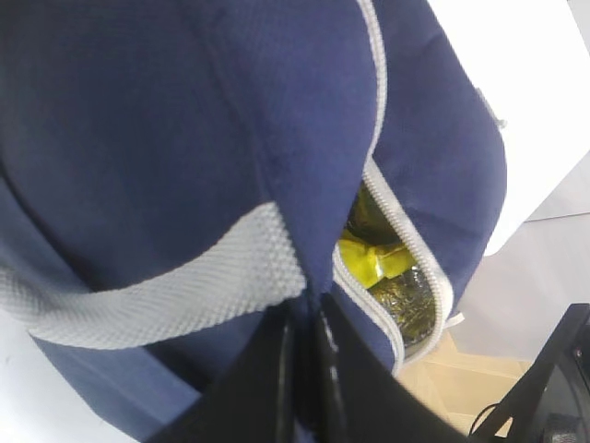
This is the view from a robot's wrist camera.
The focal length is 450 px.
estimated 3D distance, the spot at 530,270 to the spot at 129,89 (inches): 44.3
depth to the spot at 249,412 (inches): 2.7
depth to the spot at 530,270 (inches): 41.9
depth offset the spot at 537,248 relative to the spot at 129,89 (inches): 35.2
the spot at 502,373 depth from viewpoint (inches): 60.7
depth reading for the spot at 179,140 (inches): 4.8
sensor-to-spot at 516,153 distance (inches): 20.9
